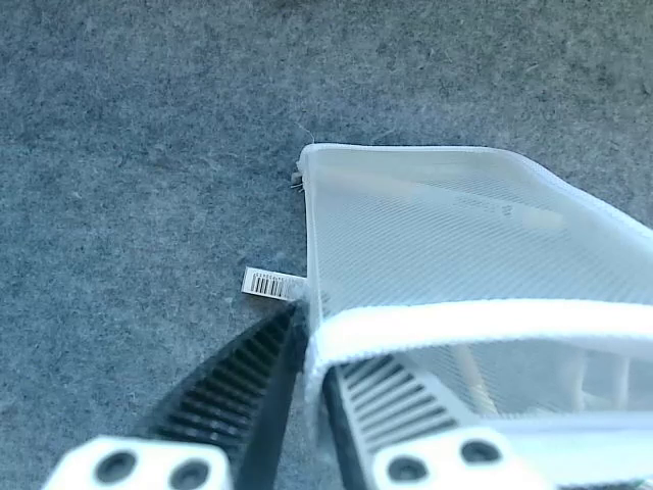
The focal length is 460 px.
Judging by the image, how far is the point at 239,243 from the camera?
0.287 m

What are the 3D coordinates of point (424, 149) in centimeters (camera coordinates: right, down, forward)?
(6.1, -6.0, 28.7)

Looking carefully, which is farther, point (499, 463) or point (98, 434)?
point (98, 434)

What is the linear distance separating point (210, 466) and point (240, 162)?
23.5 centimetres

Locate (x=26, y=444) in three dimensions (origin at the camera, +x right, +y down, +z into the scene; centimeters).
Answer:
(-18.5, 12.2, 28.2)

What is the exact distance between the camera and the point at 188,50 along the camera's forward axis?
0.292 metres

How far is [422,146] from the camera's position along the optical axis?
11.38 inches

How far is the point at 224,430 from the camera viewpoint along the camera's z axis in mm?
86

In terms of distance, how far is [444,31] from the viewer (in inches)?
11.53

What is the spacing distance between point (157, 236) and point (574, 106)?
27.3 centimetres

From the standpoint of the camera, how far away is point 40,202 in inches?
11.36

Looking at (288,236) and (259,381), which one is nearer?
(259,381)

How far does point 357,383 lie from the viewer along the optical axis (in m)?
0.098

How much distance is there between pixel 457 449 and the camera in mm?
75

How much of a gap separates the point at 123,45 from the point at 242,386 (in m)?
0.273

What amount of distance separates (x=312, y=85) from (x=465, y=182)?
0.112 m

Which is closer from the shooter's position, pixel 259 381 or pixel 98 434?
pixel 259 381
